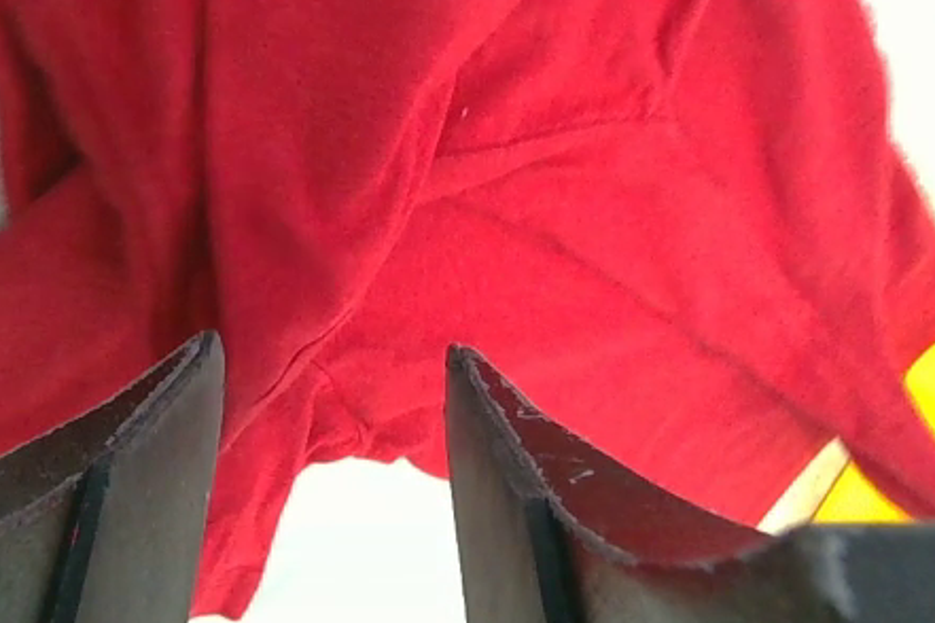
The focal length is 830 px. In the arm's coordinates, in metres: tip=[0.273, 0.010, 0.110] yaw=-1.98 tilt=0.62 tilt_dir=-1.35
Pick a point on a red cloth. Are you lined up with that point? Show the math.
Red cloth: pixel (395, 54)
Spot straight below the gripper: (185, 190)
Error right in the image ≈ 0.054 m
Error up in the image ≈ 0.031 m
Image right, in the arm's axes = (cos(yaw), sin(yaw)) = (cos(-1.98), sin(-1.98)) = (-0.398, -0.917)
Image up, in the arm's axes = (-sin(yaw), cos(yaw)) = (0.917, -0.398)
Move = error right × image right + error up × image up = 0.054 × (-0.398, -0.917) + 0.031 × (0.917, -0.398) = (0.007, -0.062) m
New position = tip + move = (0.273, 0.010) + (0.007, -0.062) = (0.280, -0.052) m
Length of the move = √(0.007² + (-0.062)²) = 0.062 m
Lined up (within 0.02 m)? 0.062 ≥ 0.02, so no
